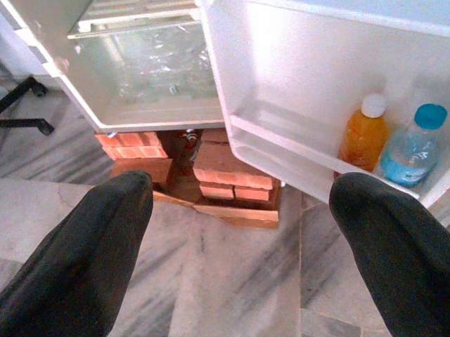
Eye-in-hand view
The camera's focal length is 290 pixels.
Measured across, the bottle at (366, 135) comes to 0.057 meters.
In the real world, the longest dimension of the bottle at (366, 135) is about 0.109 meters.
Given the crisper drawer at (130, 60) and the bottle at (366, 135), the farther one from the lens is the crisper drawer.
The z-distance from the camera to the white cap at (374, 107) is 0.377 meters.
